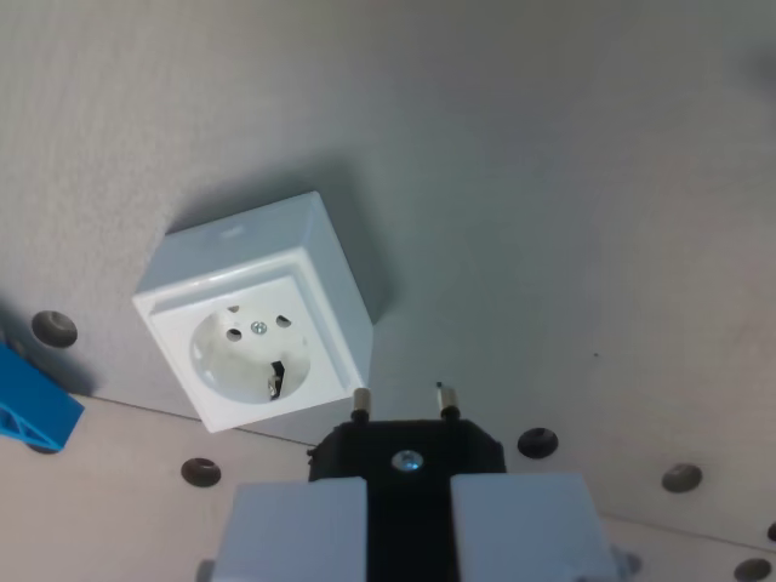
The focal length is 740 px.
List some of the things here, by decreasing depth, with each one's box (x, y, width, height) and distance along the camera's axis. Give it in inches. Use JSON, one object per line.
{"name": "blue plastic part", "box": [0, 344, 84, 107], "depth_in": 11.4}
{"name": "white power socket", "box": [133, 193, 239, 239], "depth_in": 10.1}

